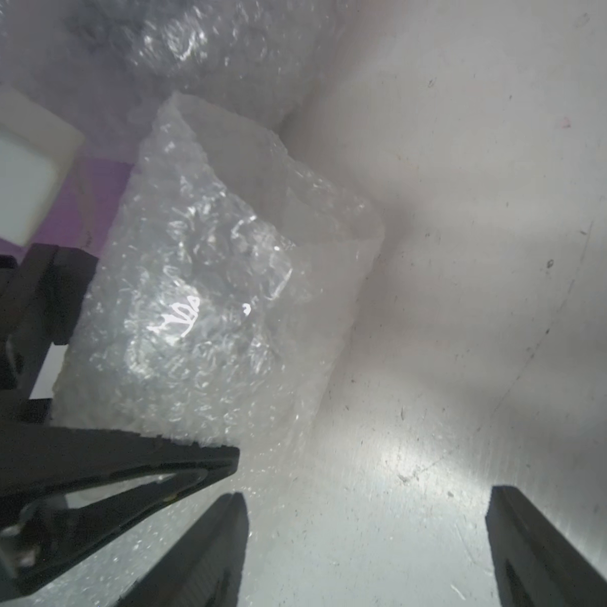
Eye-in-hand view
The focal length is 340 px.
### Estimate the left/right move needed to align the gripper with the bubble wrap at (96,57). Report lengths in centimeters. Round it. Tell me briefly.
Probably 10 cm to the left.

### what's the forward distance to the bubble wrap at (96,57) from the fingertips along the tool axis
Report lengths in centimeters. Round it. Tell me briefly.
Around 11 cm forward.

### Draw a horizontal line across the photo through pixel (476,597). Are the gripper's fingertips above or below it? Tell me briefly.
In the photo, the gripper's fingertips are above pixel (476,597).

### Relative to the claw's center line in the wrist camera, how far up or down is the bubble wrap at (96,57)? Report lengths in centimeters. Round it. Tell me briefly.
Target offset 11 cm up.

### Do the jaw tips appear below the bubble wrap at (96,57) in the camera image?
Yes.

